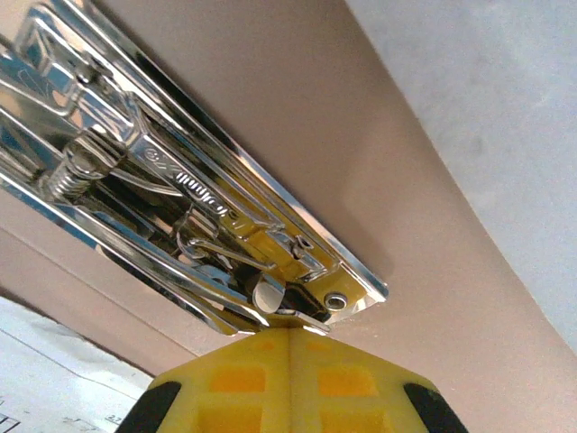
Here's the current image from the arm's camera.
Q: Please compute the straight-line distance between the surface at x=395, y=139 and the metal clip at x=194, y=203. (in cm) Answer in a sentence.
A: A straight line from the surface at x=395, y=139 to the metal clip at x=194, y=203 would be 3.9cm long.
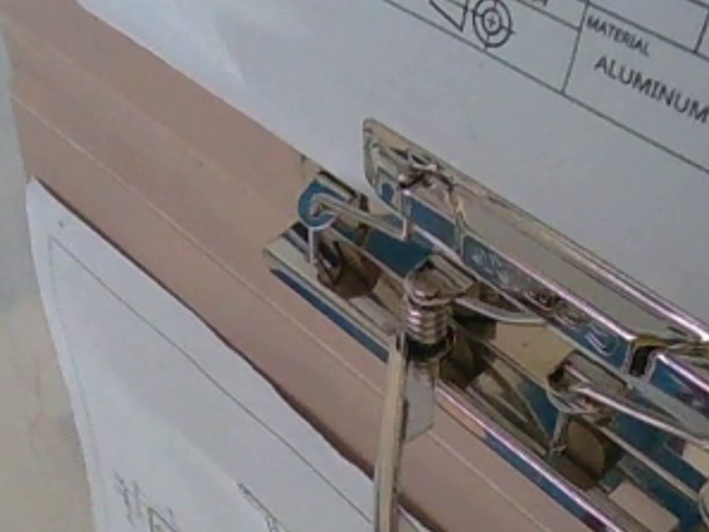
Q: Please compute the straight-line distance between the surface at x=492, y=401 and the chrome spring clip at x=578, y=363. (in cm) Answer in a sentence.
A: A straight line from the surface at x=492, y=401 to the chrome spring clip at x=578, y=363 would be 1.9cm long.
